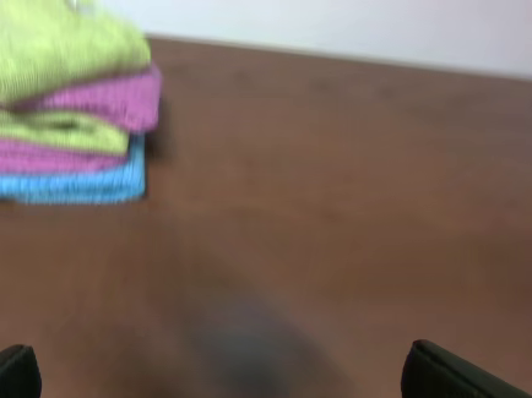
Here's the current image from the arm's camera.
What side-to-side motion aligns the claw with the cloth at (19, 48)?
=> left 13.8 cm
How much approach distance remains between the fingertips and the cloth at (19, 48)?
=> 23.3 cm
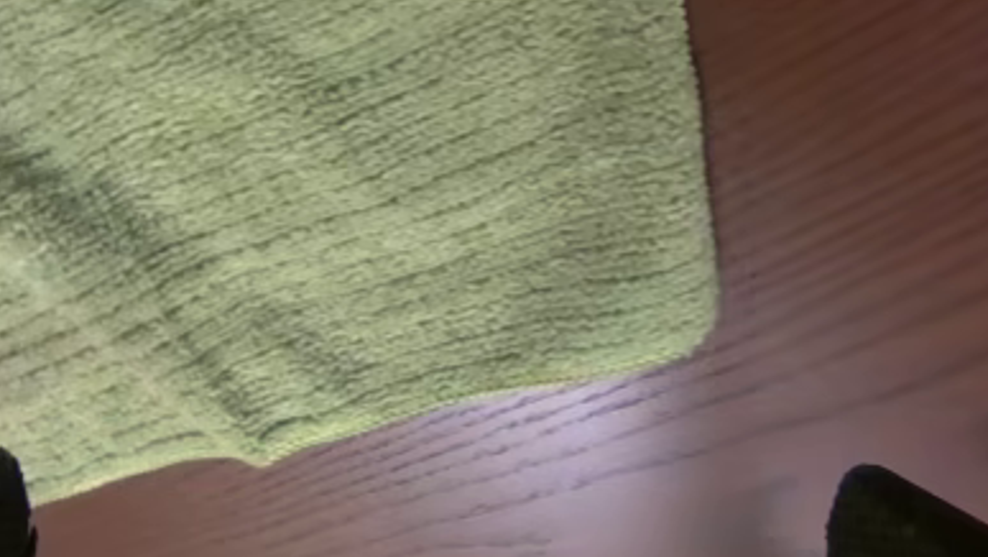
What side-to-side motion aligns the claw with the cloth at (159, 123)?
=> left 6.5 cm
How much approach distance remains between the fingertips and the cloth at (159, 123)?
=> 12.2 cm
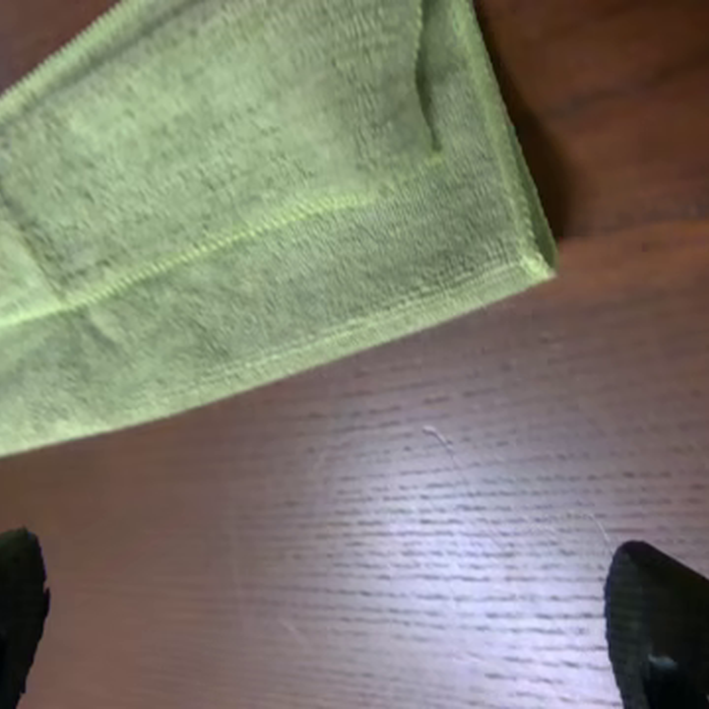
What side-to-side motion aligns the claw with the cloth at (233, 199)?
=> left 2.6 cm
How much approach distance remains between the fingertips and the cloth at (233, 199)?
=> 11.4 cm
